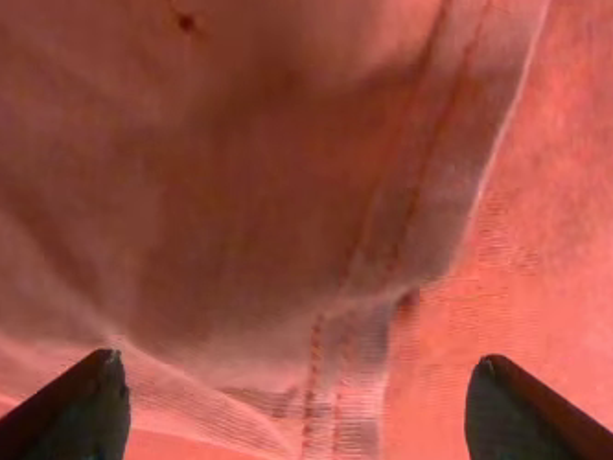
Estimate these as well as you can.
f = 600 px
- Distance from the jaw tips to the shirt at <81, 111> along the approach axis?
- 2.8 centimeters.
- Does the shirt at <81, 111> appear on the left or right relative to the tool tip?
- Left.
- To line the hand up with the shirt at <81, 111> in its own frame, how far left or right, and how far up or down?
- 3.8 centimeters to the left, 3.6 centimeters up.
